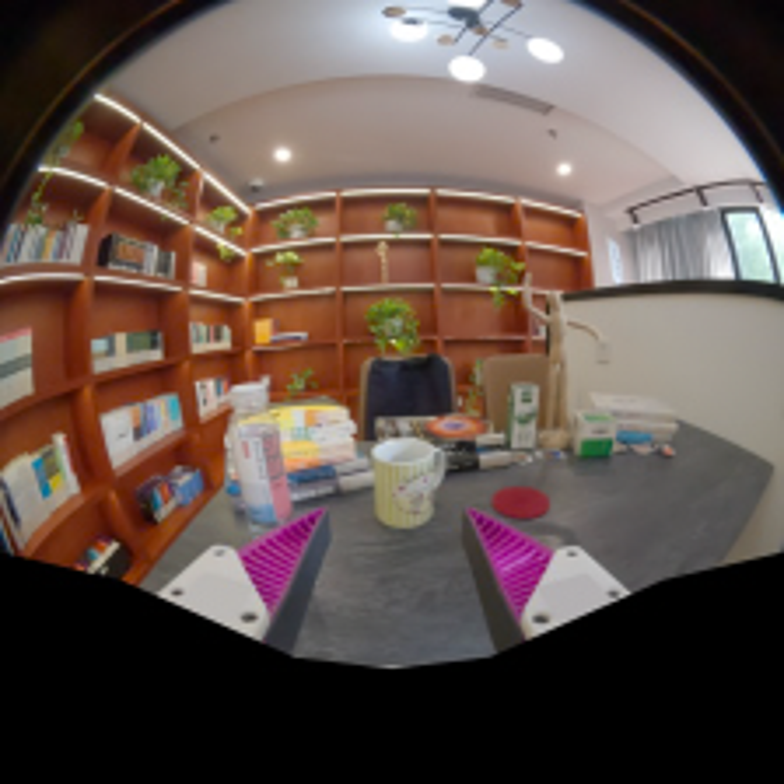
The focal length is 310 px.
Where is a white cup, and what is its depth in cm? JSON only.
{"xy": [411, 470], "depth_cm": 35.0}
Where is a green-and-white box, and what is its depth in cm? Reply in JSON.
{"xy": [523, 397], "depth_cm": 50.0}
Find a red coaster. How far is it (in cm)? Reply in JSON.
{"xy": [512, 502], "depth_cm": 41.4}
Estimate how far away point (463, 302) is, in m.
2.514
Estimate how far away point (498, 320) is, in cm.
255.4
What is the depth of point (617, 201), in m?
1.920
